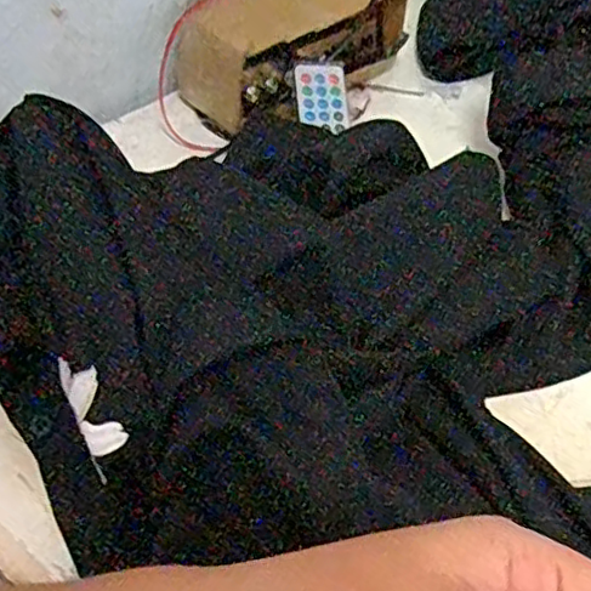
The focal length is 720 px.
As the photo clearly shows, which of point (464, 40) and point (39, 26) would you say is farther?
point (464, 40)

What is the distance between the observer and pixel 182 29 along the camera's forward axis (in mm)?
530

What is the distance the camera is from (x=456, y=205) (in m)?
0.436

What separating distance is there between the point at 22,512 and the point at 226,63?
1.066 feet

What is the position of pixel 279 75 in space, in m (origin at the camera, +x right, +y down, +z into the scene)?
(-0.012, -0.167, 0.559)

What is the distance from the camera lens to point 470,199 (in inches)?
17.30

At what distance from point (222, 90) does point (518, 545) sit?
1.379ft

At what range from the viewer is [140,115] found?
563mm

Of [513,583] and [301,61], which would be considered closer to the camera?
[513,583]

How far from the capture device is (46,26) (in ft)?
1.606

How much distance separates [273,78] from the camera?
1.829 ft

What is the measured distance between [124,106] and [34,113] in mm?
191

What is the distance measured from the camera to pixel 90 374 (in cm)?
31.8

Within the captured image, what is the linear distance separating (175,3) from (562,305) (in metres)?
0.354

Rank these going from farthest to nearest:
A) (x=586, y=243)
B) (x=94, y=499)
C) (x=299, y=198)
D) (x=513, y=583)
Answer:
(x=586, y=243)
(x=299, y=198)
(x=94, y=499)
(x=513, y=583)

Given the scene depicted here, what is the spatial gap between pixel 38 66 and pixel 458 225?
11.73 inches

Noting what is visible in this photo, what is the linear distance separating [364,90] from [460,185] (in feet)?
0.668

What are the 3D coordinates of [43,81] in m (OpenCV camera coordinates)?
(-0.171, -0.144, 0.505)

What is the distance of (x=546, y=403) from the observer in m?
0.422

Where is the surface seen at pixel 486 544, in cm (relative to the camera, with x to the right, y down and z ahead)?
(5.1, 6.7, 18.9)

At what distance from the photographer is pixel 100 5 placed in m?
0.508

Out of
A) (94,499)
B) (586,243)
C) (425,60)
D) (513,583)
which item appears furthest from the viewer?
(425,60)

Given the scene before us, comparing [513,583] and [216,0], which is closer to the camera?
[513,583]
